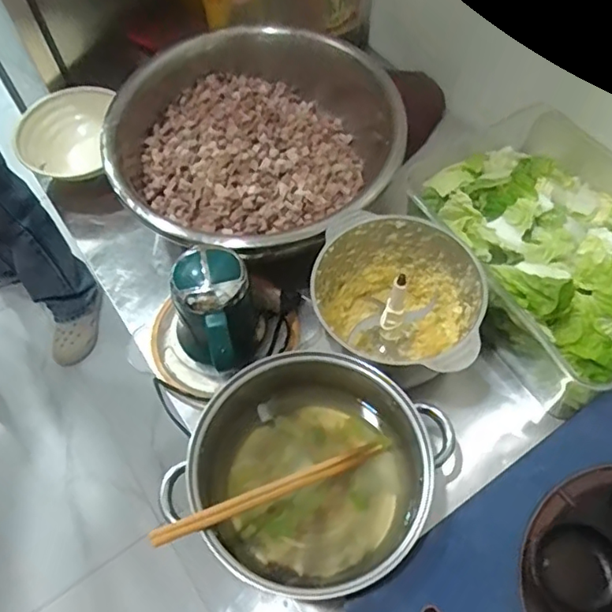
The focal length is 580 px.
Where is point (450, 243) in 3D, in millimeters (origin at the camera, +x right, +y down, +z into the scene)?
(167, -72, 673)

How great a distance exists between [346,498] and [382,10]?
78.1cm

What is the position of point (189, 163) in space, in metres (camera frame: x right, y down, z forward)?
(-0.159, -0.194, 0.797)

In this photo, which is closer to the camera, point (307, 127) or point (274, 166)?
point (274, 166)

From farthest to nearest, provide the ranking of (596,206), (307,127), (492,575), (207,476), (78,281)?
(78,281) > (307,127) > (596,206) > (207,476) > (492,575)

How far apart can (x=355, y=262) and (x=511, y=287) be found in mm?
189

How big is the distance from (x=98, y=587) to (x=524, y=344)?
1.147 meters

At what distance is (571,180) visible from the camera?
0.754 meters

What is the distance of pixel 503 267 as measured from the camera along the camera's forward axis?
2.166 ft

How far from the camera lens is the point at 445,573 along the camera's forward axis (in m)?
0.542

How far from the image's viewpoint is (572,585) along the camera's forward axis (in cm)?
52.0

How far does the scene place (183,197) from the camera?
0.789m

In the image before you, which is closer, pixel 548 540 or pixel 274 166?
pixel 548 540

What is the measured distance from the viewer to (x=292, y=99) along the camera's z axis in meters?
0.887

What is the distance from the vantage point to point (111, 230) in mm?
891

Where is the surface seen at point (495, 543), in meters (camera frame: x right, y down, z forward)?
(0.179, 0.224, 0.552)

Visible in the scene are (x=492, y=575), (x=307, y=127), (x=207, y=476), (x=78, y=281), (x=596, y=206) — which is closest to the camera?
(x=492, y=575)

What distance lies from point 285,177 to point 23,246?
84.6cm

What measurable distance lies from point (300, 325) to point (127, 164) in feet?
1.088

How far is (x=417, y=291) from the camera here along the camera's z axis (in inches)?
29.76

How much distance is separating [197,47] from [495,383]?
618mm

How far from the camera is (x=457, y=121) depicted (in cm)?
92.1

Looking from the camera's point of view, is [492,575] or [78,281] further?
[78,281]
